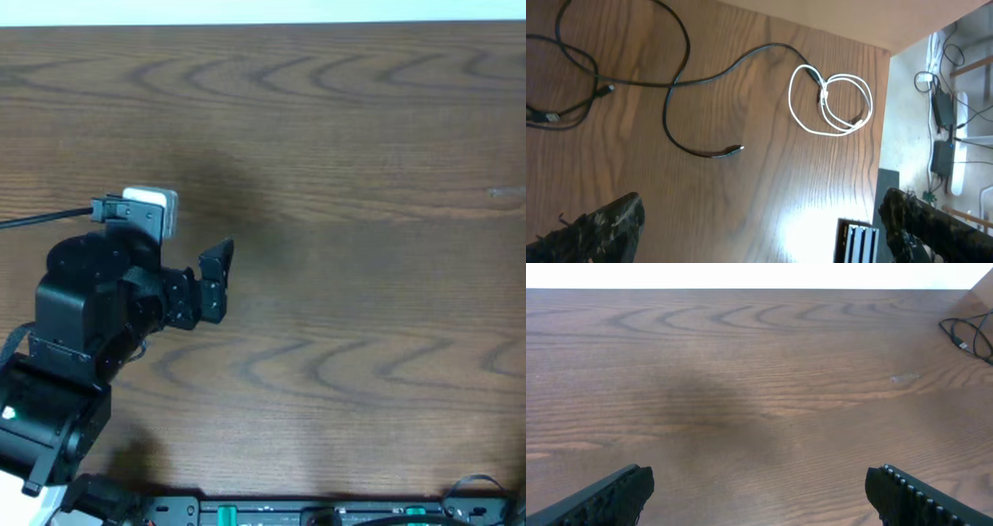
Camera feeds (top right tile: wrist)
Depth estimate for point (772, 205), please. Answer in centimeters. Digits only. 40.6
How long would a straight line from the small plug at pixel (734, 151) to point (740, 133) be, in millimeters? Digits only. 33
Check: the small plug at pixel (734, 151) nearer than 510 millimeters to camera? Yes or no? Yes
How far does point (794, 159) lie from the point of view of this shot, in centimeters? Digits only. 42.2
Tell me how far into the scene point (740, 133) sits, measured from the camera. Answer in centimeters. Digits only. 41.1
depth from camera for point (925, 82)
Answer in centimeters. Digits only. 146.3
